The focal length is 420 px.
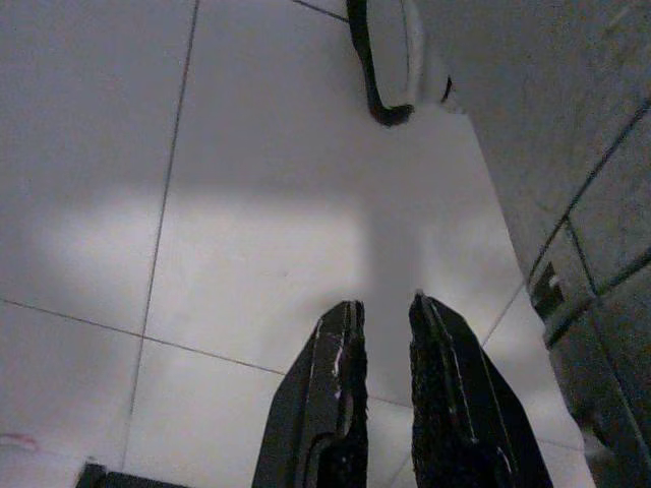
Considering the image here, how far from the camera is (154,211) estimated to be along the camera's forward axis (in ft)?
1.89

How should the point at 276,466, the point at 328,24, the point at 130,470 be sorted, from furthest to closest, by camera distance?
1. the point at 130,470
2. the point at 328,24
3. the point at 276,466

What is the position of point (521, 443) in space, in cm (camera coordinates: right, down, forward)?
(3.2, 3.3, 6.8)

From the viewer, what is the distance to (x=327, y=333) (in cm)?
9.0

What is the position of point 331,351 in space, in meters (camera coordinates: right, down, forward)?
(0.000, 0.022, 0.085)

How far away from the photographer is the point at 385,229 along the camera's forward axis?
569 mm

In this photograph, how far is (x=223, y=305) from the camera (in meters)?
0.63

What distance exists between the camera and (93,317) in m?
0.64

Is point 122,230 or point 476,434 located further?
point 122,230

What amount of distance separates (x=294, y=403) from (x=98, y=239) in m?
0.61

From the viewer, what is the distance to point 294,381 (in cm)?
8.0

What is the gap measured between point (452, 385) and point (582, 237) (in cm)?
3.5

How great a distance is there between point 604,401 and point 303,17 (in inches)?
20.22

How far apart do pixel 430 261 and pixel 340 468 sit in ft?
1.73

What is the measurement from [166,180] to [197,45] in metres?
0.18

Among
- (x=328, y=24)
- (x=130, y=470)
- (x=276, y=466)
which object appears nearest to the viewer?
(x=276, y=466)

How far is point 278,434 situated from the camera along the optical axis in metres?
0.07

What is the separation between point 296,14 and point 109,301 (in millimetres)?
492

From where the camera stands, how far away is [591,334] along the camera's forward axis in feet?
0.26

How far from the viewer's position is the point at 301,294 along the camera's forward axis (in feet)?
2.02

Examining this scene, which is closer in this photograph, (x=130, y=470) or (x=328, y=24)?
(x=328, y=24)

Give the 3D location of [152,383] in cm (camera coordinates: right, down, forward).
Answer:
(-30.6, 24.4, 71.5)

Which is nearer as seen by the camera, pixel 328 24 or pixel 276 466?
pixel 276 466
